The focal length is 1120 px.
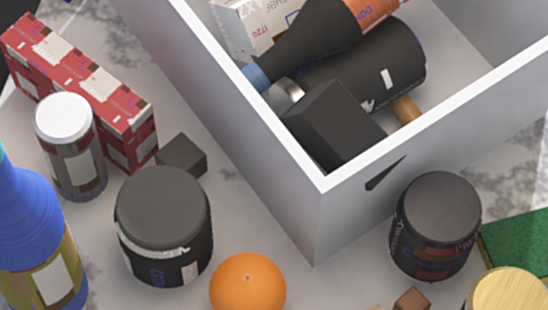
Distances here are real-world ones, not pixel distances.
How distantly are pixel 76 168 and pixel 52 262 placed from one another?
12.9 centimetres

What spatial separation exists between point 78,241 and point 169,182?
140 mm

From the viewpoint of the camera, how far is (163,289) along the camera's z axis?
106.8 centimetres

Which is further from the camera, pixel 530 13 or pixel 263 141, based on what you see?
pixel 530 13

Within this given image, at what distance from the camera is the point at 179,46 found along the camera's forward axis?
106.9cm

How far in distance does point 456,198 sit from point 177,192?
9.87 inches

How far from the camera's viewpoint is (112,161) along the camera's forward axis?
1124 millimetres

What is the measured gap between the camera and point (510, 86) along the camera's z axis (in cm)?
101.5

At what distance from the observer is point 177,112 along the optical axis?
1156 millimetres

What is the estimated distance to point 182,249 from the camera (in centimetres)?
99.6

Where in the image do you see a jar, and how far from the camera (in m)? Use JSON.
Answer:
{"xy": [434, 227], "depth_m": 0.994}

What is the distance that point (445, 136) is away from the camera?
1.011 meters

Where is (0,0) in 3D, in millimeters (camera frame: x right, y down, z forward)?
(-521, -294, 2141)

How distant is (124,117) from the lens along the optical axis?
1.046 metres

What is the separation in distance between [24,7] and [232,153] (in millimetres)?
1147

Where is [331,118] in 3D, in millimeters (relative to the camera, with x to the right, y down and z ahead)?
(50, -32, 971)

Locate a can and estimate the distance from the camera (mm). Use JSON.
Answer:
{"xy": [71, 146], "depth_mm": 998}
